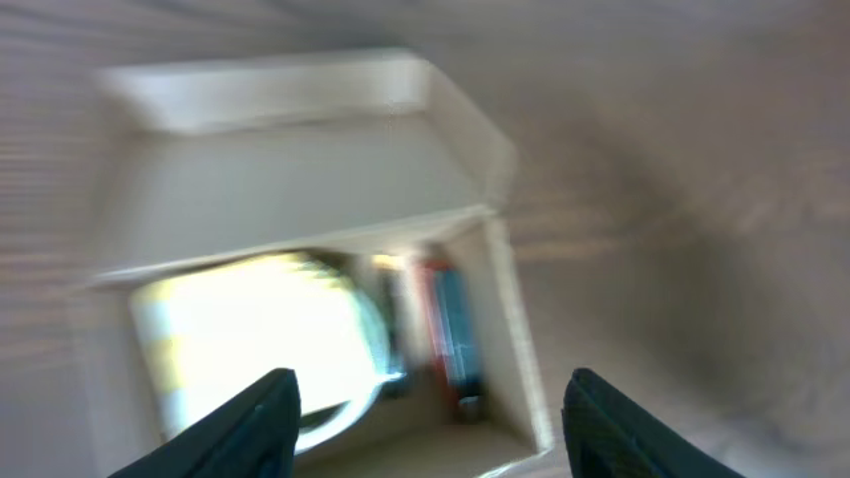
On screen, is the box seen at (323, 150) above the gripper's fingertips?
Yes.
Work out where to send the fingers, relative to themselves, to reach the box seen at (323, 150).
Head 2.6 in left, 0.1 in up and 7.8 in forward.
